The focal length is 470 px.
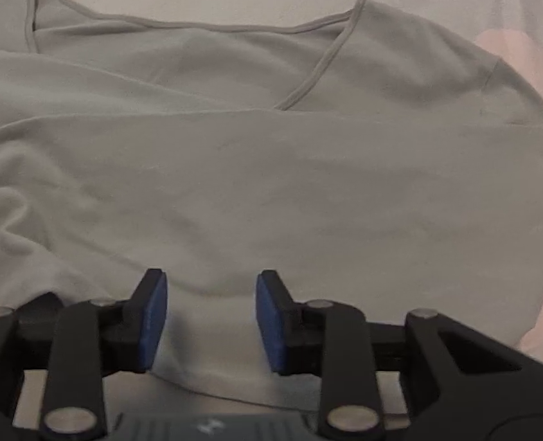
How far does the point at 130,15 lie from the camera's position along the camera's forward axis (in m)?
0.275

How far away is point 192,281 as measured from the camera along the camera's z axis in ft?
0.705

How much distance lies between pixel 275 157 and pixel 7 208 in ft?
0.461

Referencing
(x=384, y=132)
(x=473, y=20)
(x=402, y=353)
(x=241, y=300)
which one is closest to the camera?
(x=402, y=353)

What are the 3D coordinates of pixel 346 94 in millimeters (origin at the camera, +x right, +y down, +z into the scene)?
(42, -69, 260)

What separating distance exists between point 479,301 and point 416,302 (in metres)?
0.034

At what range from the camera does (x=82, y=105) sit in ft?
0.811

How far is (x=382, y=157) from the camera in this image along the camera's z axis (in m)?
0.246

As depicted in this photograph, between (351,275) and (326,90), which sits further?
(326,90)

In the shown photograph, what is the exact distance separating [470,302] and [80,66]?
24.7 cm

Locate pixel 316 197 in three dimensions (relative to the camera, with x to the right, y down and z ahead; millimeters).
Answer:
(22, -11, 235)

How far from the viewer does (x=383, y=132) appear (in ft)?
0.827

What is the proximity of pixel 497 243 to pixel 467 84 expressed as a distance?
96 mm

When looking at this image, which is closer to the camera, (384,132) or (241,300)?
(241,300)

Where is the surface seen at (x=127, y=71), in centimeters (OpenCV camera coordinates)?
(-8.2, -8.5, 26.0)

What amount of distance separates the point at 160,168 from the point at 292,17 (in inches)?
5.30

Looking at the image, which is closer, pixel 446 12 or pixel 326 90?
pixel 326 90

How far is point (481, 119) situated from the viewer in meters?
0.258

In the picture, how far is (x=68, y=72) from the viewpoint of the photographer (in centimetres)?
25.5

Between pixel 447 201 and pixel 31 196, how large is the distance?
213 millimetres

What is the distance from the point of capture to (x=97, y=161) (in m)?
0.234

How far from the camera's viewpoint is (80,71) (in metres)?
0.255

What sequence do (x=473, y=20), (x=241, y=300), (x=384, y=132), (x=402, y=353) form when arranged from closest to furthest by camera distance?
(x=402, y=353), (x=241, y=300), (x=384, y=132), (x=473, y=20)
